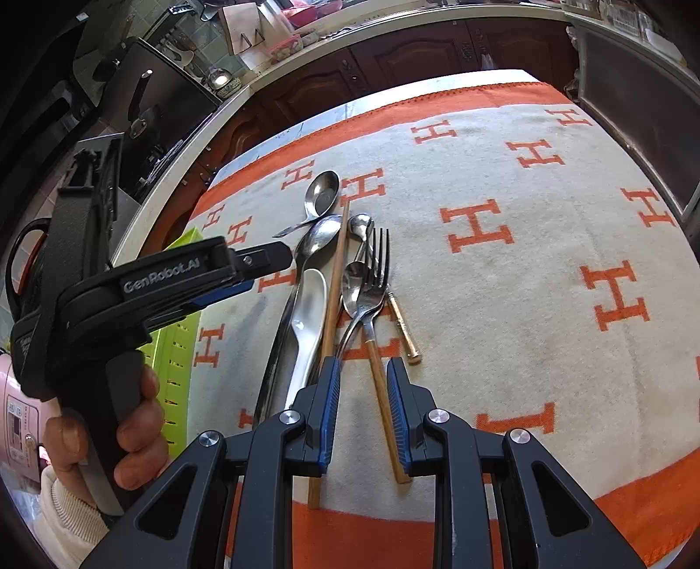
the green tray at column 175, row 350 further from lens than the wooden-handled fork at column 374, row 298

yep

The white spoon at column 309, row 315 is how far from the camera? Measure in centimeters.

~19.6 centimeters

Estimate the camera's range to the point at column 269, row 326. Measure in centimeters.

~21.9 centimeters

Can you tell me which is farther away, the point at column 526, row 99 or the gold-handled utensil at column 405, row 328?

the point at column 526, row 99

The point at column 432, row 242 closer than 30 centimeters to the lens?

yep

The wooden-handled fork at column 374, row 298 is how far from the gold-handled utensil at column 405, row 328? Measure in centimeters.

~3.3 centimeters

